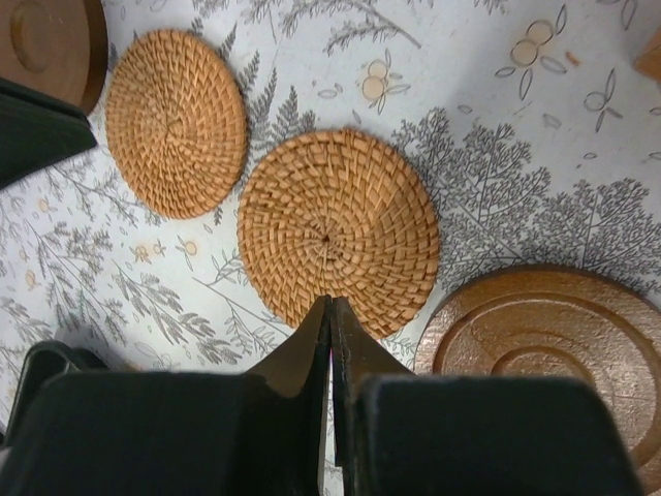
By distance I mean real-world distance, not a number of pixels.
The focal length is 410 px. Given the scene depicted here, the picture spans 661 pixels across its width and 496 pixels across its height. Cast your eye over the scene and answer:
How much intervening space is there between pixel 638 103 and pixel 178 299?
24.9 cm

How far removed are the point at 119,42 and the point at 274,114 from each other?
0.357 ft

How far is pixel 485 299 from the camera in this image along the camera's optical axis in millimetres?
168

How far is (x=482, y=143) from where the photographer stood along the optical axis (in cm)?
16.5

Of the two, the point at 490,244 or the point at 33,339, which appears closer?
the point at 490,244

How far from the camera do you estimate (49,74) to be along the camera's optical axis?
24.3 centimetres

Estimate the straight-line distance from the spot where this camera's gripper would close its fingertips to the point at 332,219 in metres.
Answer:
0.056

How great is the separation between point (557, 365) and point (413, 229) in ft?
0.269

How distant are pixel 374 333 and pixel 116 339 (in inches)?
7.89

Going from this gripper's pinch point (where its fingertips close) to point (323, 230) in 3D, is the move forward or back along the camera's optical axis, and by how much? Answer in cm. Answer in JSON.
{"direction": "forward", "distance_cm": 4.7}

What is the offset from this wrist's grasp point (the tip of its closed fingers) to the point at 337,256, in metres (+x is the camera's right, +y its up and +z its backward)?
(0.002, 0.017, -0.047)

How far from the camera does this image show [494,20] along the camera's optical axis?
0.501ft

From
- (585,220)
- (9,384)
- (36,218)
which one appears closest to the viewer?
(585,220)

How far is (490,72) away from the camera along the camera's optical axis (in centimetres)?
15.7

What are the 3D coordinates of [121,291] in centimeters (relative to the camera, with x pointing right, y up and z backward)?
(-14.5, -2.7, -27.4)

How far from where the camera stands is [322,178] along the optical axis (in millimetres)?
191

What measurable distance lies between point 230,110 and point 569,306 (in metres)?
0.175

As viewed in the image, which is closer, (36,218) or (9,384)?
(36,218)

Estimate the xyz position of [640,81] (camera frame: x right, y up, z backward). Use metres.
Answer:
(0.107, 0.060, -0.140)

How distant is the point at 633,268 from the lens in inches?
6.05

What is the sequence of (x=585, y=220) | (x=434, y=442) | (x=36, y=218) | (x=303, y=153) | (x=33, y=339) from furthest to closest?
(x=33, y=339) → (x=36, y=218) → (x=303, y=153) → (x=585, y=220) → (x=434, y=442)

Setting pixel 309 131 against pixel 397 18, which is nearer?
pixel 397 18

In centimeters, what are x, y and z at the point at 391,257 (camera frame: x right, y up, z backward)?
(2.6, -0.2, -18.6)

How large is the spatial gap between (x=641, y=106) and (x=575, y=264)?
61mm

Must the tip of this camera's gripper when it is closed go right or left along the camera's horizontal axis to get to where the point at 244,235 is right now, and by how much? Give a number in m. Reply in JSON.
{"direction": "left", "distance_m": 0.047}

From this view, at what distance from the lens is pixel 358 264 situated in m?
0.193

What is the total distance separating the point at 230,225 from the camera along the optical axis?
22.5 cm
